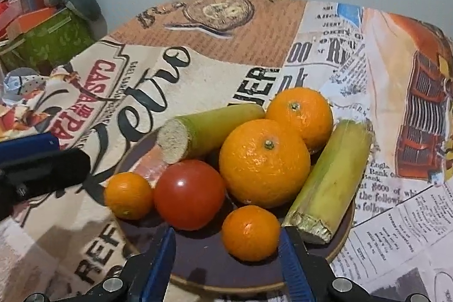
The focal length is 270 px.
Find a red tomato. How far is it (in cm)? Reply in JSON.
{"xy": [190, 191], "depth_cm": 16.9}
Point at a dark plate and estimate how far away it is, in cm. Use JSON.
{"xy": [205, 265], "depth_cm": 16.2}
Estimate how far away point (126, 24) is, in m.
0.441
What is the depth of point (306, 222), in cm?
15.4
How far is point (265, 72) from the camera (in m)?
0.340
